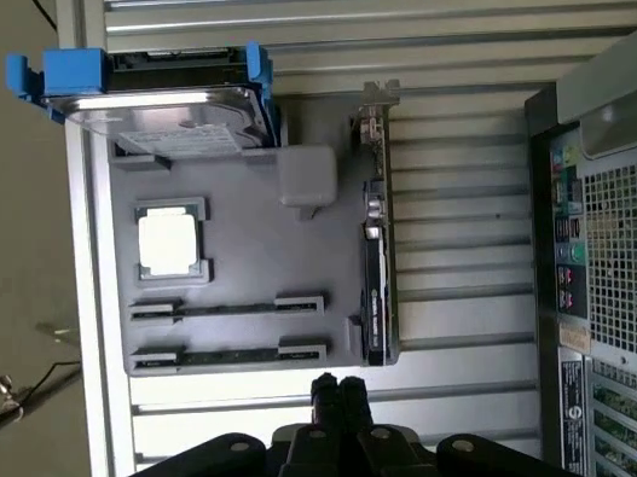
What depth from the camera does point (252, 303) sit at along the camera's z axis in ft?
1.19

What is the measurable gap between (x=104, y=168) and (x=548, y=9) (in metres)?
0.37

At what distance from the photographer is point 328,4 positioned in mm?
380

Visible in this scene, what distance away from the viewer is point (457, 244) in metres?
0.38

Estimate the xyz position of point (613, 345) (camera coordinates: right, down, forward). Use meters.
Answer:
(0.185, 0.068, 0.299)

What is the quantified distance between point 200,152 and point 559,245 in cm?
27.0

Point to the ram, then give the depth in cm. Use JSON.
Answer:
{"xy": [227, 355], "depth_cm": 35.8}

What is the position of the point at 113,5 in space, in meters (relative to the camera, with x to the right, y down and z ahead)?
(-0.162, -0.183, 0.375)

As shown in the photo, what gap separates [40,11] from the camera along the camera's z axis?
1.13 meters

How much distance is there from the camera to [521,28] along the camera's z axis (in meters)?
0.38

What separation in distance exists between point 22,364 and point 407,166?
1.21 meters

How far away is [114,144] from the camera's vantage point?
32.5 cm

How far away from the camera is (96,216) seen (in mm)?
373

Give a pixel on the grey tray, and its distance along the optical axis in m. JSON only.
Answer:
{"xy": [254, 259], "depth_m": 0.364}

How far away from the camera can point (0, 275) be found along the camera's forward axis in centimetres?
117.3

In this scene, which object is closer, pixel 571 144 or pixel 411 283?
pixel 571 144

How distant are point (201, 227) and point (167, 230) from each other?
0.086ft

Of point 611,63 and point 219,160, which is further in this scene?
point 219,160

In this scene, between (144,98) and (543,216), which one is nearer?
(144,98)
